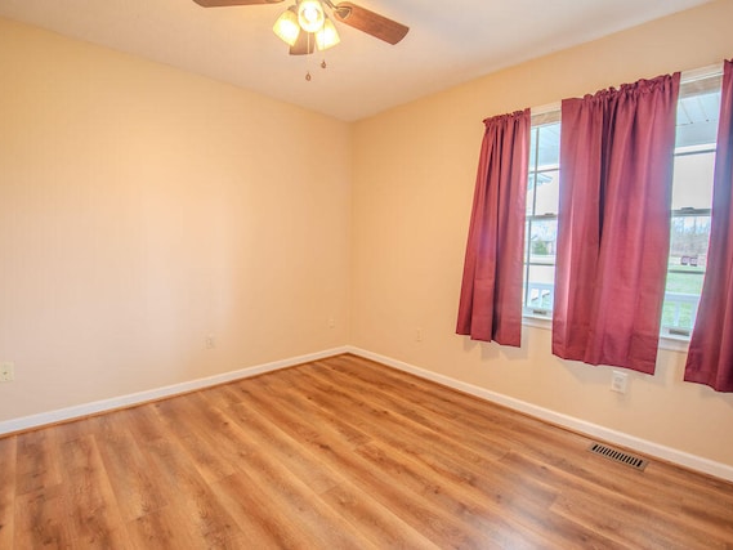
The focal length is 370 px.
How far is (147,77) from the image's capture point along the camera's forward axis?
2780mm

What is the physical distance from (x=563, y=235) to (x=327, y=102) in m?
2.43

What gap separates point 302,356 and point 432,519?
7.90 ft

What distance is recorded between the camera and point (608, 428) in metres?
2.33

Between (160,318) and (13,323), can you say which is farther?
(160,318)

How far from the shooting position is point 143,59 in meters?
2.75

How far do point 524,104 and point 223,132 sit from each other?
2.43 meters

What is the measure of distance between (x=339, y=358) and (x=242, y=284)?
133 centimetres

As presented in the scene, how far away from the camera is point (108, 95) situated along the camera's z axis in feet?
8.64

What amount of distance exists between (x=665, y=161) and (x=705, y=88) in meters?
0.42

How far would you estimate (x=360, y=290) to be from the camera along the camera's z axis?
163 inches

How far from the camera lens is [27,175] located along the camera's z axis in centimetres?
240

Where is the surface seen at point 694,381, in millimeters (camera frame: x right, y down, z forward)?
(1803, 586, 1967)

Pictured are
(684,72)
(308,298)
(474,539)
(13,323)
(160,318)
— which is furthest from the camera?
(308,298)

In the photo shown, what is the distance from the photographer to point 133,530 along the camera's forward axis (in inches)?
63.7

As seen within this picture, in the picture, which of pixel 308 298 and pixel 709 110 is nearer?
pixel 709 110

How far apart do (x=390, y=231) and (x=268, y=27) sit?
1984mm

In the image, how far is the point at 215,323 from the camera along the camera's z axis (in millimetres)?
3260

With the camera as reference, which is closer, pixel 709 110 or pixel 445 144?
pixel 709 110

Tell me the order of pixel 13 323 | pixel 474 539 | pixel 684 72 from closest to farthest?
pixel 474 539 < pixel 684 72 < pixel 13 323

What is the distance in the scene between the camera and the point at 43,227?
247 centimetres

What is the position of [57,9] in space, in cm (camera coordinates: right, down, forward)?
(-180, -155, 219)

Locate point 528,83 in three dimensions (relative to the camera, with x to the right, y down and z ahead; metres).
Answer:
(1.18, -1.39, 2.63)
